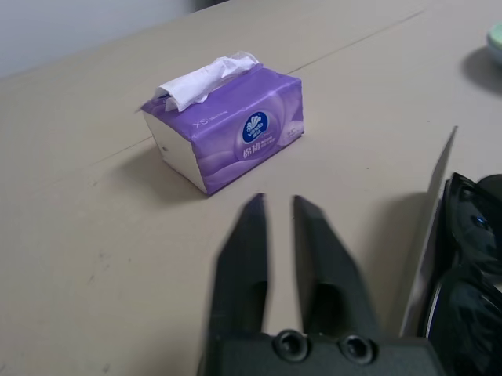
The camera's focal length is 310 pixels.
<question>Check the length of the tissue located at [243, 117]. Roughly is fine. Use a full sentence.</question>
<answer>At full length, the tissue located at [243, 117] measures close to 14 cm.</answer>
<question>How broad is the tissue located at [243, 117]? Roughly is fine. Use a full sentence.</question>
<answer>The estimated width of the tissue located at [243, 117] is 9 cm.</answer>
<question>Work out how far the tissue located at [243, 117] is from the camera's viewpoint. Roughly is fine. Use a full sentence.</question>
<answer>Judging by eye, the tissue located at [243, 117] is 25 cm from the camera.</answer>
